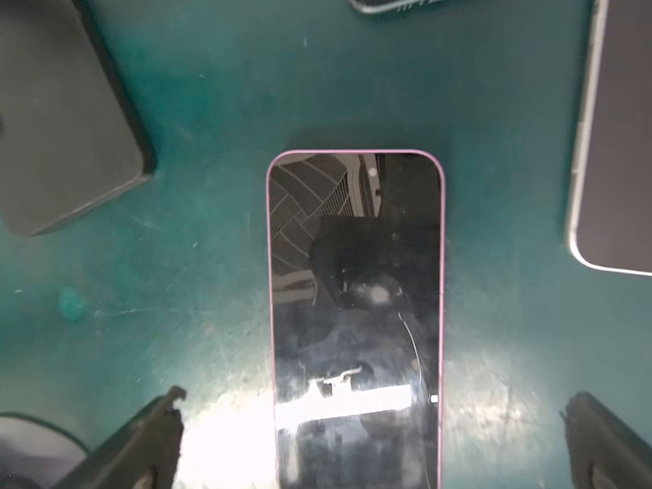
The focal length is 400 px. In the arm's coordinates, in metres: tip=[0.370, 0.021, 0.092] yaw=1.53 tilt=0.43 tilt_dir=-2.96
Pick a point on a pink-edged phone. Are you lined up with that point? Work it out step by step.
Pink-edged phone: pixel (355, 206)
Where the gripper would land: (386, 312)
Offset right in the picture ≈ -0.012 m
Offset up in the picture ≈ 0.042 m
Picture right, in the arm's axes = (cos(yaw), sin(yaw)) = (cos(1.53), sin(1.53)) = (0.041, 0.999)
Picture up, in the arm's axes = (-sin(yaw), cos(yaw)) = (-0.999, 0.041)
Move = offset right × picture right + offset up × picture up = -0.012 × (0.041, 0.999) + 0.042 × (-0.999, 0.041) = (-0.042, -0.010) m
New position = tip + move = (0.370, 0.021) + (-0.042, -0.010) = (0.328, 0.011) m
Length of the move = √((-0.042)² + (-0.010)²) = 0.043 m
Lined up (within 0.02 m)? 0.043 ≥ 0.02, so no
